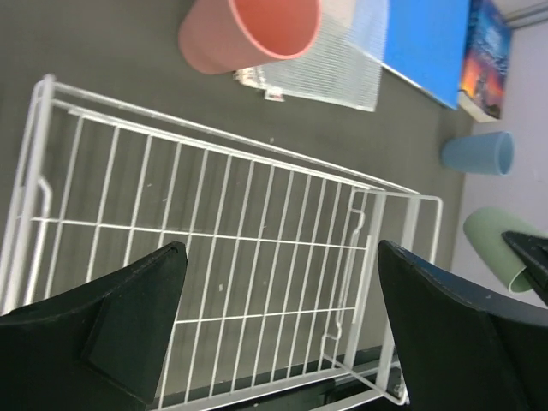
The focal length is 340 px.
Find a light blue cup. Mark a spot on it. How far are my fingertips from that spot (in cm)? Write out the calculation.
Where the fingertips would meet: pixel (280, 249), depth ≈ 14.9 cm
Light blue cup: pixel (479, 152), depth ≈ 58.3 cm
Forward = object depth - fingertip depth = 58.3 - 14.9 = 43.4 cm
Right of the fingertips ≈ 35.3 cm
Down from the fingertips ≈ -11.3 cm
Distance = √(forward² + right² + down²) = √(43.4² + 35.3² + (-11.3)²) = 57.1 cm
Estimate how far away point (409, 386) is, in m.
0.110
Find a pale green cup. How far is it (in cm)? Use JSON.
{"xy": [501, 244], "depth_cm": 41.0}
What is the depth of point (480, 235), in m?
0.435
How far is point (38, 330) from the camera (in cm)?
6.1
